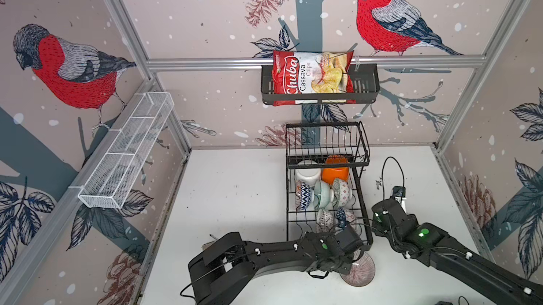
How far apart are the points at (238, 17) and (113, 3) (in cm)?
35.7
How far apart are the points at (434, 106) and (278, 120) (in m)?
0.655
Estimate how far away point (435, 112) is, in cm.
114.5
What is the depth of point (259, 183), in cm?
110.6
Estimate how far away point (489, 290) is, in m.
0.471
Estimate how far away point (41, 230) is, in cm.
56.7
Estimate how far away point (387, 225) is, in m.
0.636
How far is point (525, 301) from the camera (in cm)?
42.8
